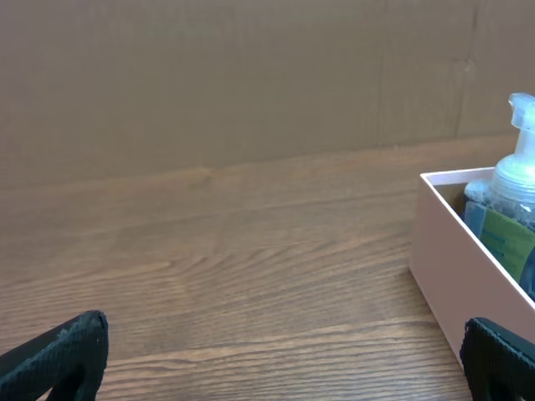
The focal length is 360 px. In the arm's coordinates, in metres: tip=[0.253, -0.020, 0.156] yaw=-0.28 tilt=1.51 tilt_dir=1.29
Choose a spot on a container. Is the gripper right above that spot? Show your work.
Container: pixel (465, 280)
Where the gripper would land: below the image
Gap right in the image ≈ 0.114 m
Gap up in the image ≈ 0.117 m
Image right, in the arm's axes = (cos(yaw), sin(yaw)) = (cos(-0.28), sin(-0.28)) = (0.961, -0.276)
Image up, in the arm's axes = (-sin(yaw), cos(yaw)) = (0.276, 0.961)
Move = gap right × image right + gap up × image up = 0.114 × (0.961, -0.276) + 0.117 × (0.276, 0.961) = (0.142, 0.081) m
New position = tip + move = (0.253, -0.020) + (0.142, 0.081) = (0.395, 0.061) m
Distance to move = √(0.142² + 0.081²) = 0.163 m
Lined up (within 0.02 m)? 0.163 ≥ 0.02, so no
